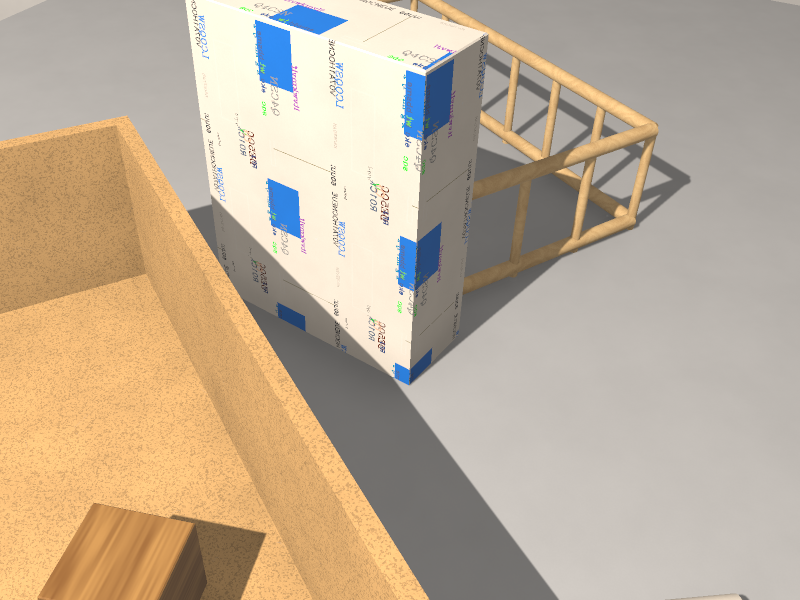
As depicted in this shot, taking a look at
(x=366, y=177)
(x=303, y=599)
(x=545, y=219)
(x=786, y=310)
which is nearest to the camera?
(x=303, y=599)

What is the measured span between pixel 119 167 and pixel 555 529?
0.347 metres

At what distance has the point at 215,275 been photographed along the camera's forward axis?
0.420m

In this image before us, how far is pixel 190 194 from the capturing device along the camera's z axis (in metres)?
0.691

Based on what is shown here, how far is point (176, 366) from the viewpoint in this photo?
53.6cm

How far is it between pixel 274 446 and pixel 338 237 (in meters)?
0.149

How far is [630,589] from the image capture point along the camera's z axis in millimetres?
429

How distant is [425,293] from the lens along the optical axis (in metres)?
0.498

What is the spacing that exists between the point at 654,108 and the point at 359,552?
2.112ft

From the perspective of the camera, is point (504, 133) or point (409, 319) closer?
point (409, 319)

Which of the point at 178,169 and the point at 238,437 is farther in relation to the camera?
the point at 178,169

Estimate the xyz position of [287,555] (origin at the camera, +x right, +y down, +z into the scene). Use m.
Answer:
(-0.057, 0.130, 0.434)

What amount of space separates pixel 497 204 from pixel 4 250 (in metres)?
0.365

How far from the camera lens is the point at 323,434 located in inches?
13.52

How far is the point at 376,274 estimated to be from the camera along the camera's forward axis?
1.625 feet

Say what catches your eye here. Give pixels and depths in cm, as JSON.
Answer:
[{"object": "box", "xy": [342, 166], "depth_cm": 46.5}]

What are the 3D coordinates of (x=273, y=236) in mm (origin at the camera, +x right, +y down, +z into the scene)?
(-79, -40, 534)

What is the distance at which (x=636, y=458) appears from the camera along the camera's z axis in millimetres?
494
